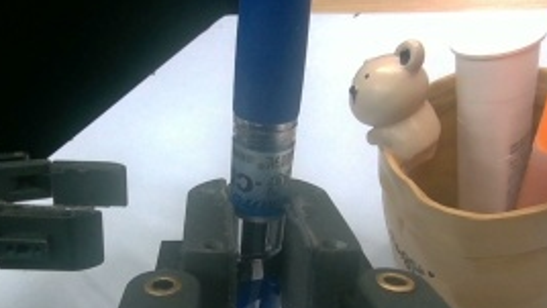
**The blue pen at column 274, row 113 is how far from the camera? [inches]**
2.9 inches

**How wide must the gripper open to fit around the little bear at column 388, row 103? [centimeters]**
2.4 centimeters

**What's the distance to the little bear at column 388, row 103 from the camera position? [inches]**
5.8 inches

